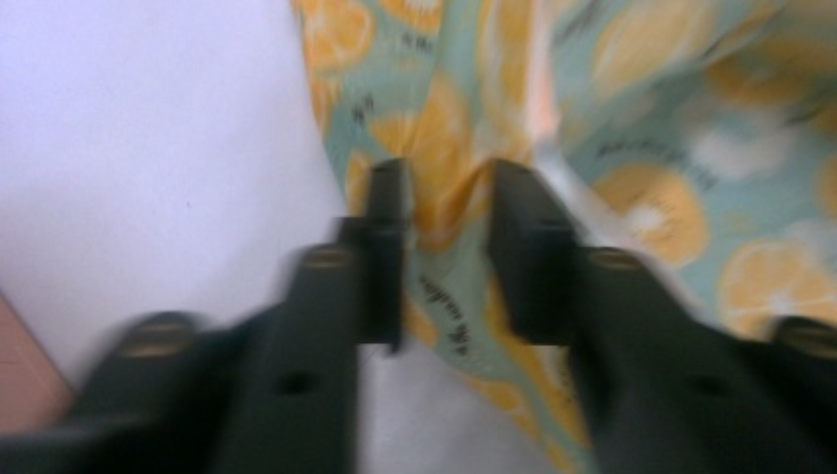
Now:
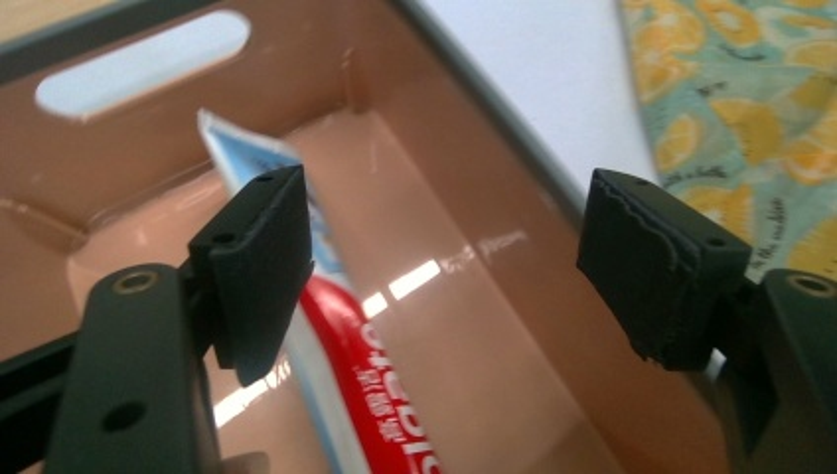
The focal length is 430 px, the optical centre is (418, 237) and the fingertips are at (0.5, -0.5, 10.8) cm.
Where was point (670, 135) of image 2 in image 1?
[350, 180]
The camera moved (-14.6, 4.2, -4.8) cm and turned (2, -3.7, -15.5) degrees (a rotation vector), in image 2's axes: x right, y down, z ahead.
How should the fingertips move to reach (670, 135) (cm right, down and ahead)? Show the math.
In image 1: (350, 180)
Lens distortion: small
With the camera's turn undone = (350, 180) rotated by (-2, 3.7, 15.5) degrees = (394, 183)
Disparity in x = 394 - 670 = -276 px
Pixels from centre = 394 - 418 = -24 px
Depth = (focal length × move right - pixels from centre × move ahead) / disparity = (430 × (-14.6) - (-24) × (-4.8)) / (-276) = (-6278 - 115.2) / (-276) = -6393.2 / (-276) = 23.2 cm
Right of the camera = (x - centre x) × depth / focal length = (670 - 418) × 23.2 / 430 = 13.6 cm
Down from the camera = (y - centre y) × depth / focal length = (135 - 237) × 23.2 / 430 = -5.5 cm
From the fingertips = (right, down, depth) - fingertips = (13.6, -5.5, 23.2) - (0.5, -0.5, 10.8) = (13.1, -5.0, 12.4) cm
Is that point where the fingertips would close? no
